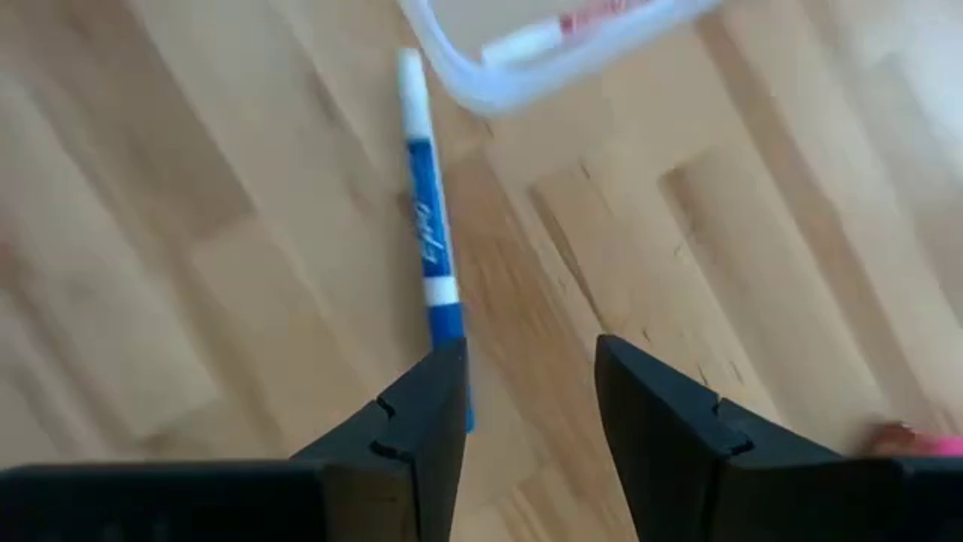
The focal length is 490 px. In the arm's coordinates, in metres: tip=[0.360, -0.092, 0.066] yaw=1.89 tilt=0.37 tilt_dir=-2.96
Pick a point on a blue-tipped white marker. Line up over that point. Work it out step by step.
Blue-tipped white marker: at (446, 324)
Spot straight below the gripper: (510, 320)
Gap right in the picture ≈ -0.023 m
Gap up in the picture ≈ -0.001 m
Picture right, in the arm's axes = (cos(yaw), sin(yaw)) = (cos(1.89), sin(1.89)) = (-0.314, 0.949)
Picture up, in the arm's axes = (-sin(yaw), cos(yaw)) = (-0.949, -0.314)
Move = gap right · picture right + gap up · picture up = -0.023 · (-0.314, 0.949) + (-0.001) · (-0.949, -0.314) = (0.008, -0.022) m
Goal = tip + move = (0.360, -0.092) + (0.008, -0.022) = (0.368, -0.114) m
Length of the move = √(0.008² + (-0.022)²) = 0.023 m
Lined up before the move (within 0.02 m)? 0.023 ≥ 0.02, so no
